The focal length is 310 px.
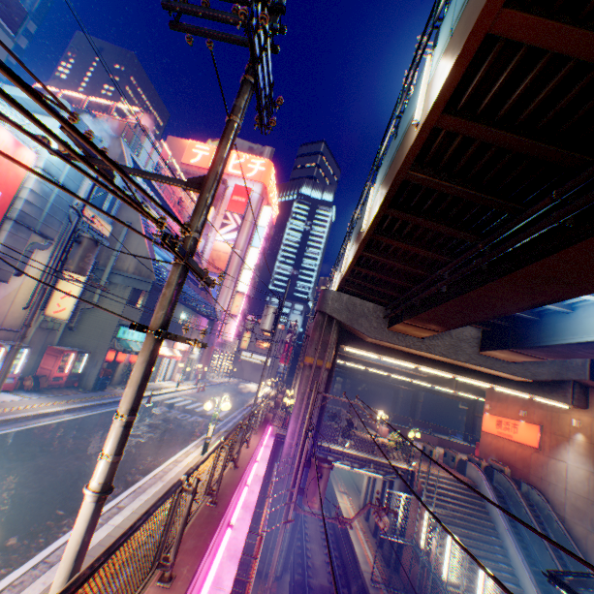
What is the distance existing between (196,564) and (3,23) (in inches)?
601

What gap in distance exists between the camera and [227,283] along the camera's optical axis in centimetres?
4227

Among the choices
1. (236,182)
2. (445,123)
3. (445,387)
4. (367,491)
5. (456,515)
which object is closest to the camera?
(445,123)

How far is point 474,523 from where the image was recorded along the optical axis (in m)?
17.4

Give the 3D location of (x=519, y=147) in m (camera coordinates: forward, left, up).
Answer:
(5.85, -4.24, 2.84)

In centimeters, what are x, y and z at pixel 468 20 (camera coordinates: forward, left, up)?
(466, -259, 417)

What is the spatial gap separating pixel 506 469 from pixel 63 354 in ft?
100

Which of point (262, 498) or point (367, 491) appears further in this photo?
point (367, 491)

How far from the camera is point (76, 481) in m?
8.50

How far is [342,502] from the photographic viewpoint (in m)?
28.0

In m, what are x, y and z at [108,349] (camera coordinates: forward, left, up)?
(19.08, 11.52, -3.18)

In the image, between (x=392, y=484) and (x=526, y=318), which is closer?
(x=526, y=318)

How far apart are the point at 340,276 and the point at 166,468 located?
12.0 m

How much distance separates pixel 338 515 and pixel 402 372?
75.8ft

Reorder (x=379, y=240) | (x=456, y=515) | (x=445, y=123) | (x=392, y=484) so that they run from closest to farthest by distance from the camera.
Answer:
(x=445, y=123), (x=379, y=240), (x=456, y=515), (x=392, y=484)

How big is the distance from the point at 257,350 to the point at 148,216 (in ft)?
209

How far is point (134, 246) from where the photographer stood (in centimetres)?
2061

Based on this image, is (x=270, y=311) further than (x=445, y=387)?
No

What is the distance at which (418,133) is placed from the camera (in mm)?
6307

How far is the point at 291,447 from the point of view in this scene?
56.4 feet

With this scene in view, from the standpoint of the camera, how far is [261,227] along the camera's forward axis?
46062mm

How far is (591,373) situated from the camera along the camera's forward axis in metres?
17.8

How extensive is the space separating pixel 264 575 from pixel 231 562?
504 inches
